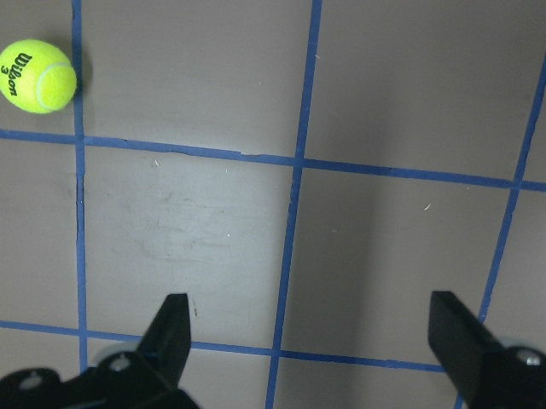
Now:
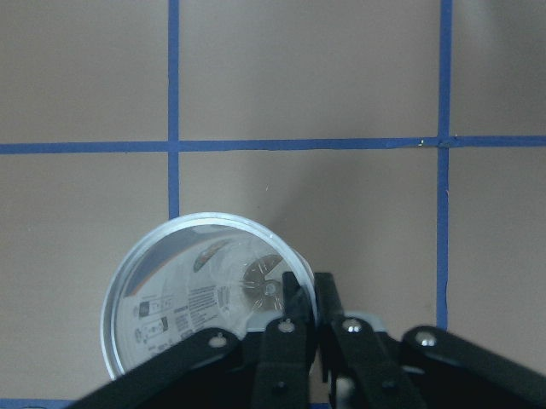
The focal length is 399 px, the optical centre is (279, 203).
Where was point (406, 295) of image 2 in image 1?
[513, 86]
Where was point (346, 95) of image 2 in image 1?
out of view
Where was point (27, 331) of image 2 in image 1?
[179, 82]
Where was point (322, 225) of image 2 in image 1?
[456, 12]
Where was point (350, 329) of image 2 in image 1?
on the gripper
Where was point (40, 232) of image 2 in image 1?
out of view
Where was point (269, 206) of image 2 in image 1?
out of view
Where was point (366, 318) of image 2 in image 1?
on the gripper
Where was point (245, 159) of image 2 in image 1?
out of view
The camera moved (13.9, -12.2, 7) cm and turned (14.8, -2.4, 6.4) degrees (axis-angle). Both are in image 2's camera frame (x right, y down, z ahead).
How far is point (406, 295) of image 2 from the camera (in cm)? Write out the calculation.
In image 1: (513, 86)
Lens distortion: small
Without the rotation = (513, 86) rotated by (-14.8, 2.4, -6.4) degrees = (515, 165)
Parallax in y = 165 - 295 = -130 px
Pixels from centre = 165 - 203 = -38 px
Depth = (focal length * move down - pixels from centre * move ahead) / parallax = (399 * (-12.2) - (-38) * 7) / (-130) = (-4867.8 - (-266)) / (-130) = -4601.8 / (-130) = 35.4 cm
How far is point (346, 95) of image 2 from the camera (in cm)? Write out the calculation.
In image 1: out of view, so can't triangulate
Estimated depth ~ 35.5 cm
